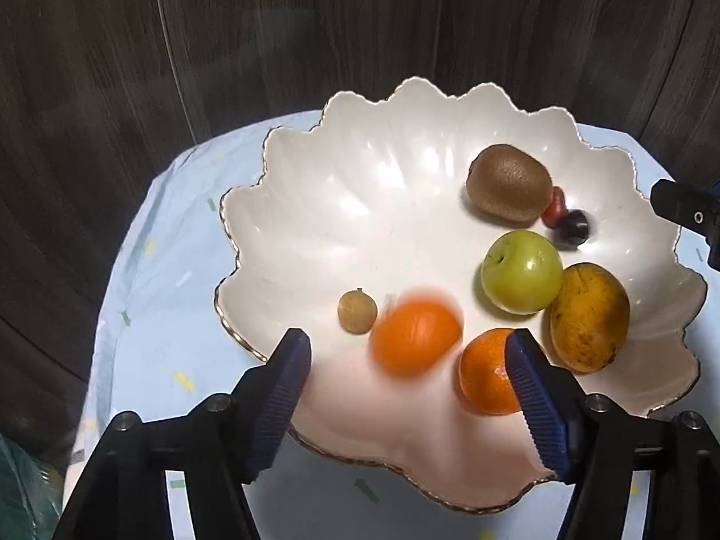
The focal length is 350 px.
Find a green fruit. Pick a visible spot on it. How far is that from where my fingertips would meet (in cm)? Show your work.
Where the fingertips would meet: at (406, 335), depth ≈ 13.1 cm
Green fruit: at (520, 268), depth ≈ 17.8 cm
Ahead = object depth − fingertip depth = 17.8 − 13.1 = 4.7 cm
Right of the fingertips ≈ 6.0 cm
Down from the fingertips ≈ -2.2 cm
Straight-line distance = √(ahead² + right² + down²) = √(4.7² + 6.0² + (-2.2)²) = 7.9 cm
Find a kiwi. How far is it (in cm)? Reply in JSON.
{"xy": [508, 183], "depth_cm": 22.3}
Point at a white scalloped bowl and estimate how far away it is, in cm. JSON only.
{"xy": [356, 202], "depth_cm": 24.5}
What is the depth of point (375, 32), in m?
0.458
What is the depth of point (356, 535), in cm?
12.6
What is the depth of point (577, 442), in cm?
6.1
